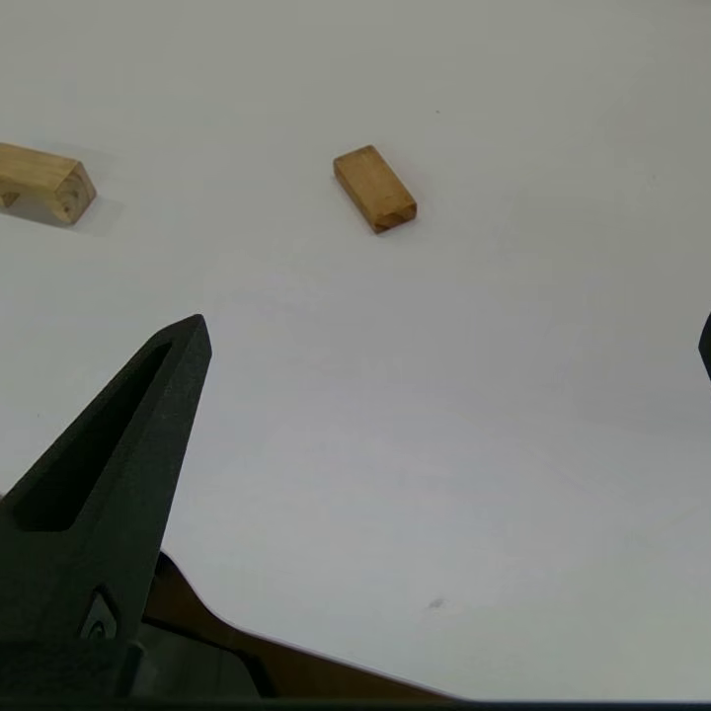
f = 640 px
Please report the distance between the lens and the rectangular block @ x=381, y=198. A rough figure will do.
=> 0.37 m
Please work out how wide the rectangular block @ x=381, y=198 is. A rough figure will do.
=> 0.03 m
